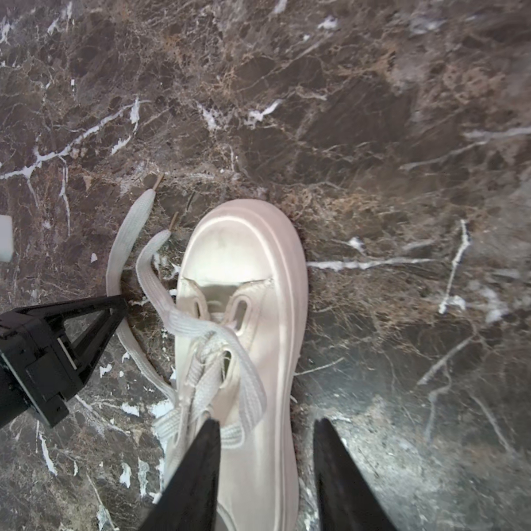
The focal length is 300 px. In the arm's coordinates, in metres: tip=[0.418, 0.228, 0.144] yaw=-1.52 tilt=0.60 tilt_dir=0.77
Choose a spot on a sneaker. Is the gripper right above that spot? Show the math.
Sneaker: at (236, 314)
Spot straight below the gripper: (338, 336)
Offset right in the image ≈ -0.054 m
Offset up in the image ≈ 0.020 m
Image right, in the arm's axes = (cos(yaw), sin(yaw)) = (cos(-1.52), sin(-1.52)) = (0.051, -0.999)
Image up, in the arm's axes = (-sin(yaw), cos(yaw)) = (0.999, 0.051)
Move = offset right * image right + offset up * image up = -0.054 * (0.051, -0.999) + 0.020 * (0.999, 0.051) = (0.017, 0.055) m
Goal = tip + move = (0.418, 0.228) + (0.017, 0.055) = (0.435, 0.283) m
Length of the move = sqrt(0.017^2 + 0.055^2) = 0.058 m
Lined up (within 0.02 m)? 0.058 >= 0.02, so no
